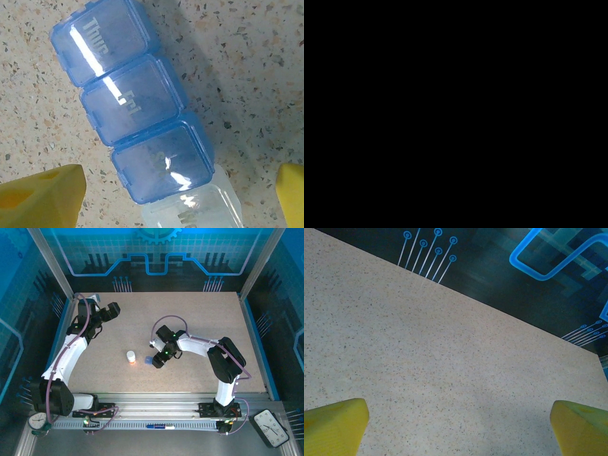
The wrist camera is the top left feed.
The lateral correction needed for the blue pill box near [134, 105] is to the left.
In the gripper frame, the vertical correction needed to align with the blue pill box near [134, 105] is 1.0 in up.
The forward distance from the fingertips along the gripper's pointing direction to the blue pill box near [134, 105] is 0.6 in.
